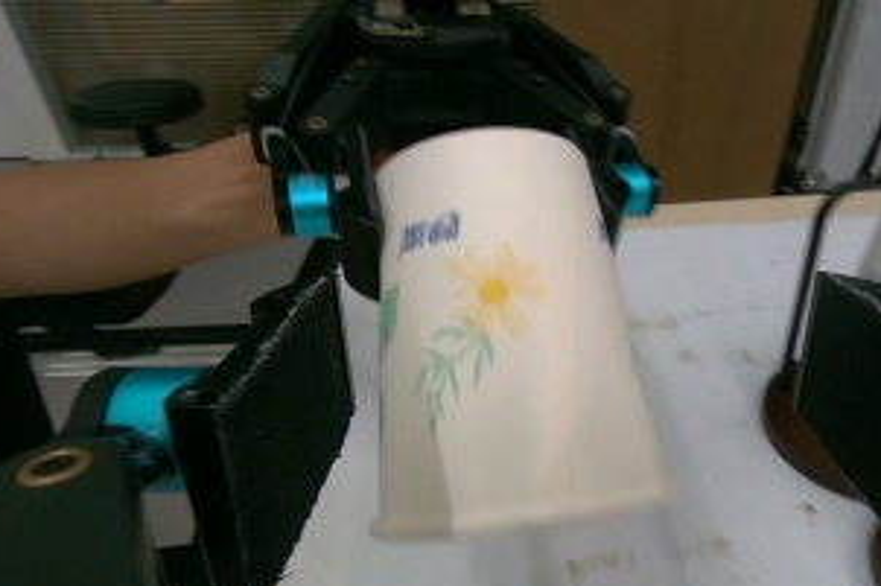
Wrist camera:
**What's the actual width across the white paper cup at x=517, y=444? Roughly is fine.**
2 in.

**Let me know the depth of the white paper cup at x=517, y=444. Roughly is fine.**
4 in.

